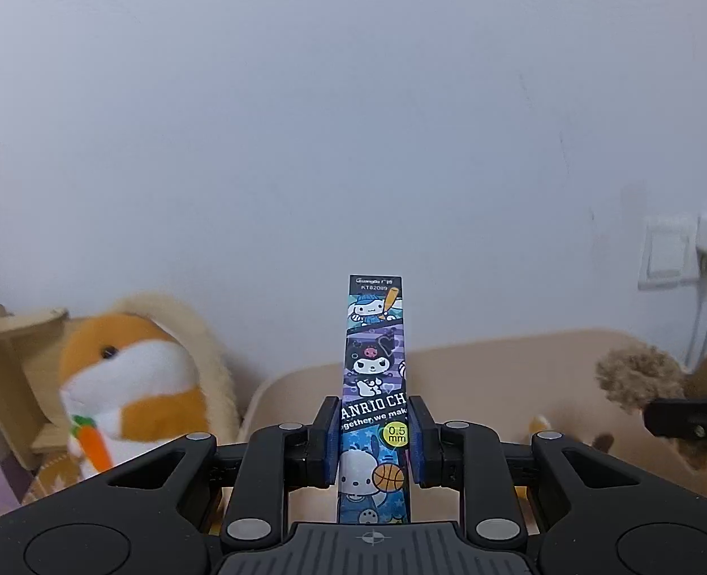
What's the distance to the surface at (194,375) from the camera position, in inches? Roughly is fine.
11 in
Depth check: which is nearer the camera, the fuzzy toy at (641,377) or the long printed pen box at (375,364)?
the long printed pen box
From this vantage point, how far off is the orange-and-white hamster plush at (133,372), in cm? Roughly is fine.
25 cm
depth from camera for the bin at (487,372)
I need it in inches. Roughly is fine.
12 in
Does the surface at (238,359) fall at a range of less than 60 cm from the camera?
yes
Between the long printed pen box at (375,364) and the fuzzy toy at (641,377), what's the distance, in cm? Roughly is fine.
13 cm
